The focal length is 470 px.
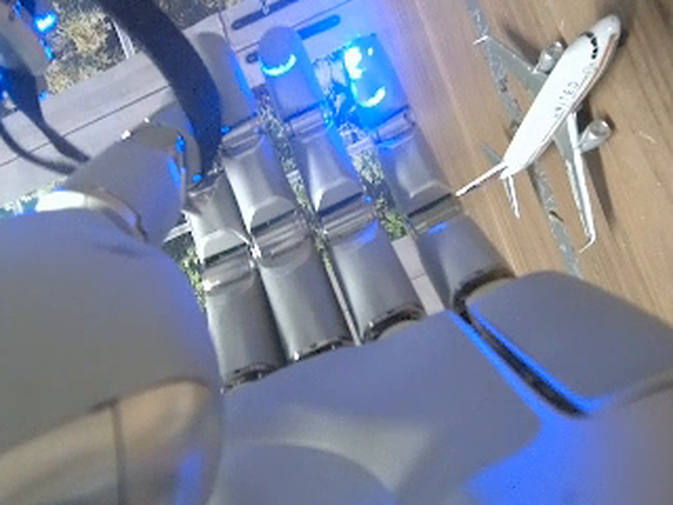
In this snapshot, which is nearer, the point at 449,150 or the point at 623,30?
the point at 623,30

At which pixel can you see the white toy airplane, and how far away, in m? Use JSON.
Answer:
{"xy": [564, 104], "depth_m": 0.215}

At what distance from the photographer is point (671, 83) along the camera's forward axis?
181 mm

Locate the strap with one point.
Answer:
(165,36)

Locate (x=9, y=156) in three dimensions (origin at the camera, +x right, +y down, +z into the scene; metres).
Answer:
(-0.406, -0.109, 0.556)

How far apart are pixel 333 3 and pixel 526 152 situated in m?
0.39

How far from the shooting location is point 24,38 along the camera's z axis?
0.14 m

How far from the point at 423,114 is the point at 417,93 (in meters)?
0.02

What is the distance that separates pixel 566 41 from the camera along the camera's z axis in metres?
0.23

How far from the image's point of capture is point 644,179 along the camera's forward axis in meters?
0.21

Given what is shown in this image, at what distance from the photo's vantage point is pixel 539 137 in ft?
0.81

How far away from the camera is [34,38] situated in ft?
0.47

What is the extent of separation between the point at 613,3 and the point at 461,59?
6.41 inches

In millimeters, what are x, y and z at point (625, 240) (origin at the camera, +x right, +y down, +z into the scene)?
(144, -6, 245)

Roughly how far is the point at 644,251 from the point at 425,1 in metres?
0.25

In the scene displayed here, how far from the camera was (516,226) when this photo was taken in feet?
1.20

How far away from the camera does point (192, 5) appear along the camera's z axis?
0.56 metres

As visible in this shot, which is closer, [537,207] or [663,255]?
[663,255]
